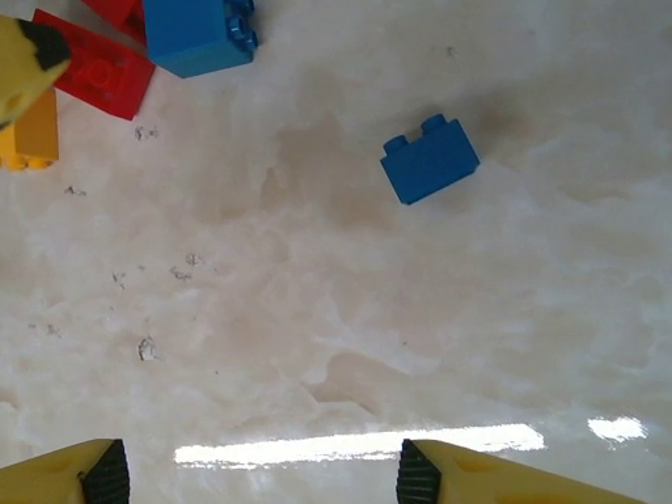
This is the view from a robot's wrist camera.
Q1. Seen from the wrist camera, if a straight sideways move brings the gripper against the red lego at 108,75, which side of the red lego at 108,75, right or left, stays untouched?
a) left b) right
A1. a

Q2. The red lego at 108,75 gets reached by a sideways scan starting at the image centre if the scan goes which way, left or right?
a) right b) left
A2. b

